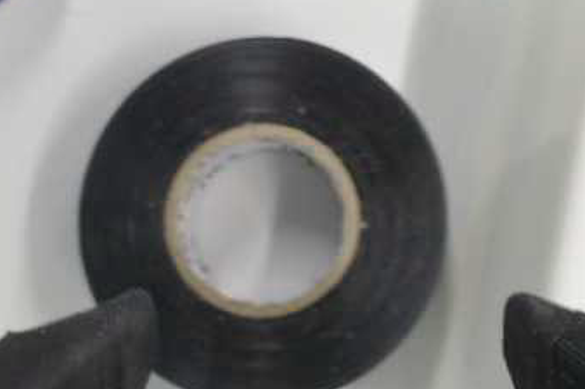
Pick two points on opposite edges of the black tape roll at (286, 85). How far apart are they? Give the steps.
True span ~ 6.8 cm
Opposite edges: (151, 79), (380, 358)
Span in the image = sqrt((380 - 151)**2 + (358 - 79)**2) = 361 px
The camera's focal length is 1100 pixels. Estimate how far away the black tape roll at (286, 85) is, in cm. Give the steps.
Depth = focal length * true span / span in the image = 1100 * 6.8 / 361 = 20.7 cm
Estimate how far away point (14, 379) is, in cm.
12.3
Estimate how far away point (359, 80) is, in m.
0.203
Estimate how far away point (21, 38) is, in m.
0.228
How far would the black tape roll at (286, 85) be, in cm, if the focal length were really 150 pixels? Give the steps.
Depth = focal length * true span / span in the image = 150 * 6.8 / 361 = 2.8 cm
